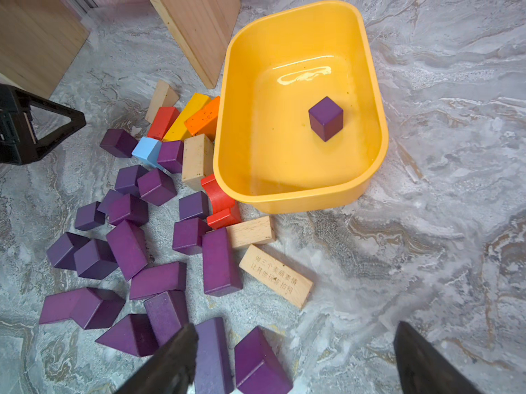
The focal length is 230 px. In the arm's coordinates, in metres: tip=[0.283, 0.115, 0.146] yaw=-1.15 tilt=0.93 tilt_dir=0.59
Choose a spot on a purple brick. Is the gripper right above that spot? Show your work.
Purple brick: at (262, 379)
Where the gripper would land: (323, 329)
Offset right in the picture ≈ -0.050 m
Offset up in the picture ≈ -0.035 m
Picture right, in the arm's axes = (cos(yaw), sin(yaw)) = (cos(-1.15), sin(-1.15)) = (0.408, -0.913)
Picture up, in the arm's axes = (-sin(yaw), cos(yaw)) = (0.913, 0.408)
Move = offset right · picture right + offset up · picture up = -0.050 · (0.408, -0.913) + (-0.035) · (0.913, 0.408) = (-0.052, 0.031) m
Goal = tip + move = (0.283, 0.115) + (-0.052, 0.031) = (0.231, 0.146) m
Length of the move = √((-0.052)² + 0.031²) = 0.061 m
Lined up (within 0.02 m)? 0.061 ≥ 0.02, so no
